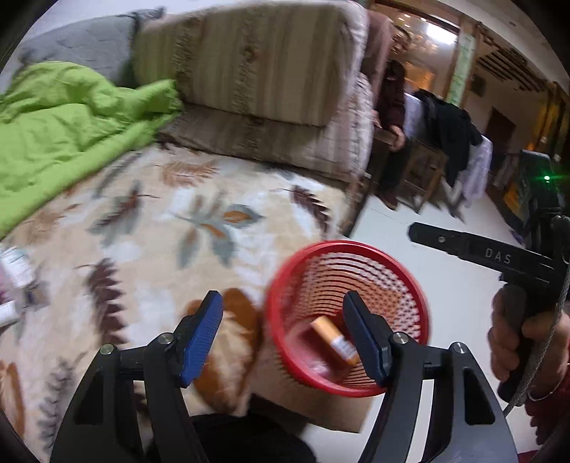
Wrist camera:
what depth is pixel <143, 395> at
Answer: roughly 13.0 centimeters
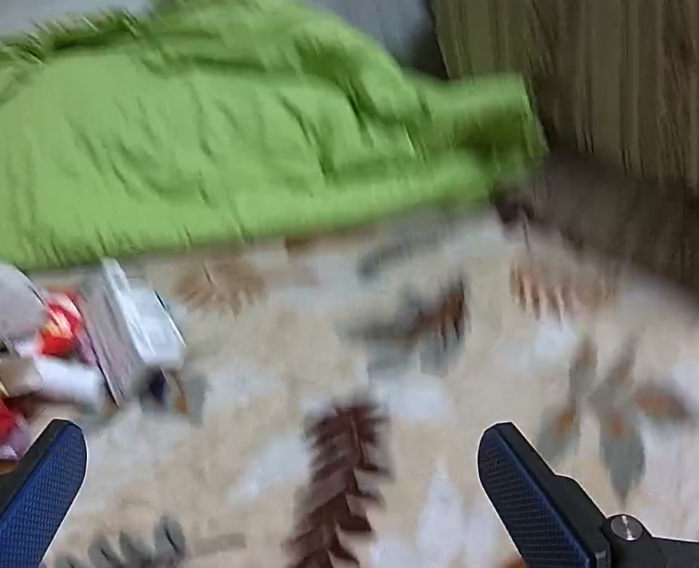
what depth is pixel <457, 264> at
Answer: roughly 50.4 centimeters
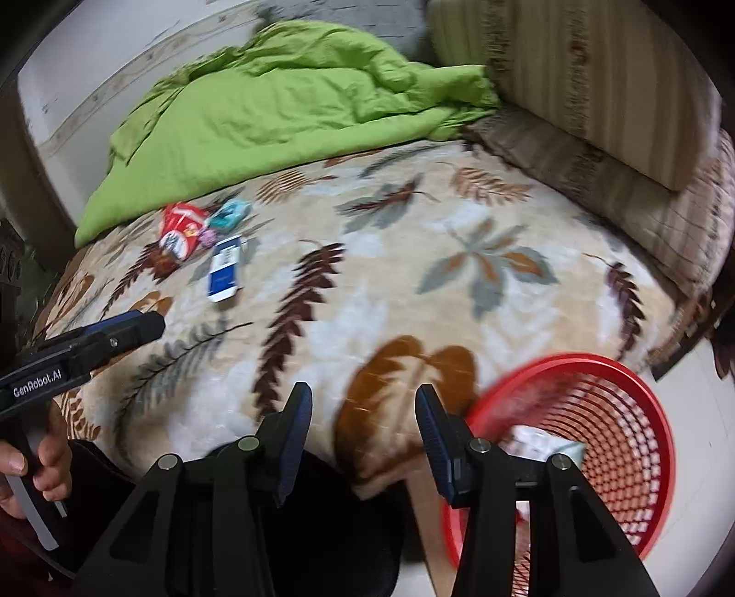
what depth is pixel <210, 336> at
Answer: roughly 25.8 centimeters
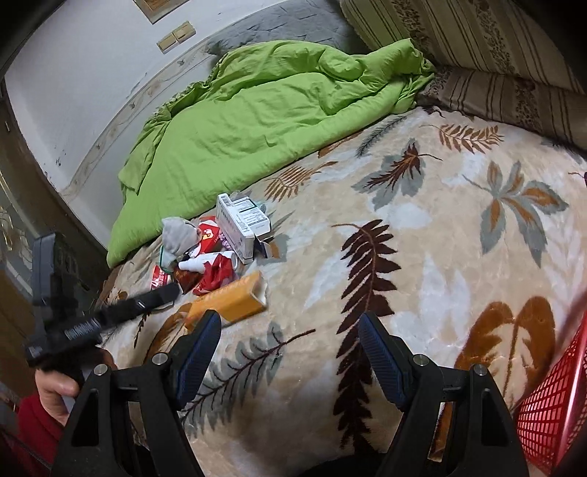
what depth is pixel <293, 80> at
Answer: roughly 52.4 centimeters
